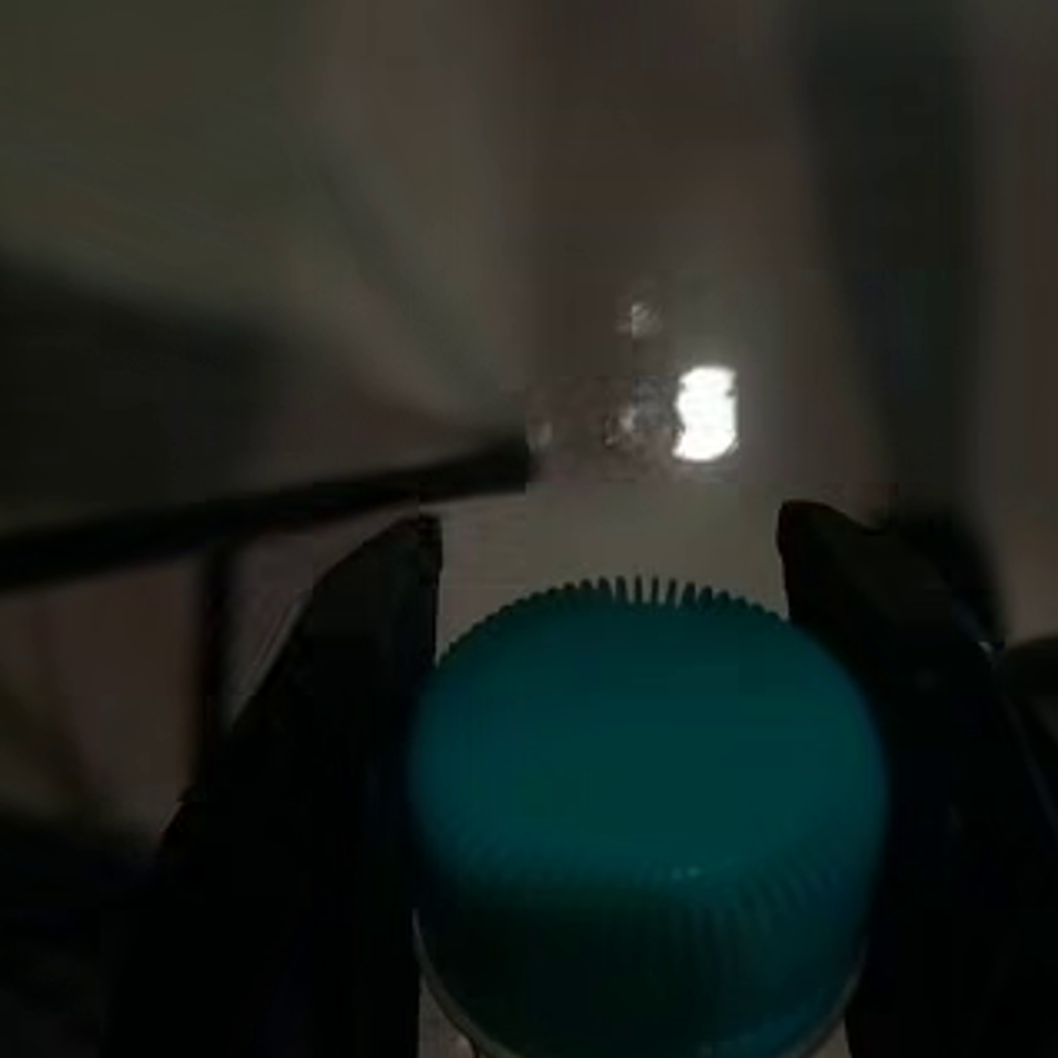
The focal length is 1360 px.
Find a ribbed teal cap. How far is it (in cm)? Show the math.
Pixel: (647, 780)
Opposite edges: (417, 843), (880, 843)
Size in pixels = 880 - 417 = 463 px
Actual size ≈ 2.5 cm
Distance from the camera = focal length · actual size / size in pixels = 1360 · 2.5 / 463 = 7.3 cm
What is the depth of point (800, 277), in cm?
59.2
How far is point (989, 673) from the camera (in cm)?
7.8
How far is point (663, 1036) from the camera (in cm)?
7.2
